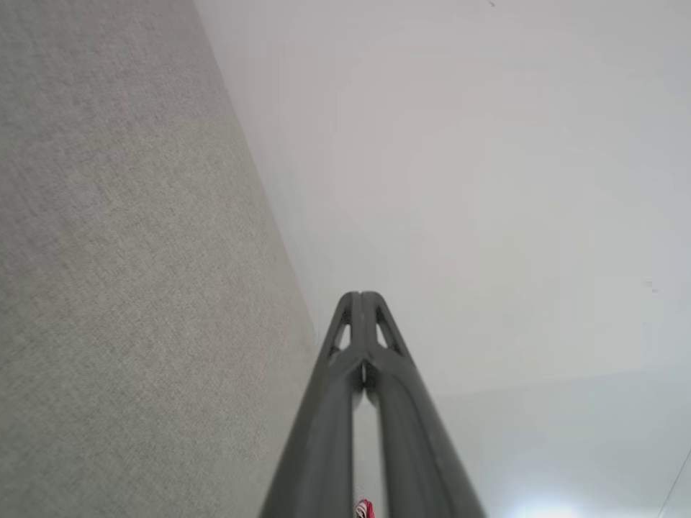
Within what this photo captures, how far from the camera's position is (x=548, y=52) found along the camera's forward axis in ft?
1.397

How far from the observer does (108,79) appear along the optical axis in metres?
0.209

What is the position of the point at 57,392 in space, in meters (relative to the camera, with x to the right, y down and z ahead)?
(-0.124, 0.058, 0.157)

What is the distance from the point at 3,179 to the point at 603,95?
59.2cm

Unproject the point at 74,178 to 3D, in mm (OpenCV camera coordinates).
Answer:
(-135, -40, 178)

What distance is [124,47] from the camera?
228mm

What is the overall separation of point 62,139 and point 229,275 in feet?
0.496

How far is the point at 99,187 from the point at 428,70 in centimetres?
41.7

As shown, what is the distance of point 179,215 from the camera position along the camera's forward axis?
0.824 feet

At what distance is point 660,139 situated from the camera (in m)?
0.456

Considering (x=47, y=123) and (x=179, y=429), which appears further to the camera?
(x=179, y=429)

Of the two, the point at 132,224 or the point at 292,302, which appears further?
the point at 292,302

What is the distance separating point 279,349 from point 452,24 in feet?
1.447

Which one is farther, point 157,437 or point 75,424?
point 157,437

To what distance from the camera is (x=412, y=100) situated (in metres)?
0.479

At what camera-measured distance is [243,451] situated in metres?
0.280

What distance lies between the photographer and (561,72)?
0.435m

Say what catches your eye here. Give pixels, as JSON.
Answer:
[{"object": "garment", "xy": [361, 509]}]
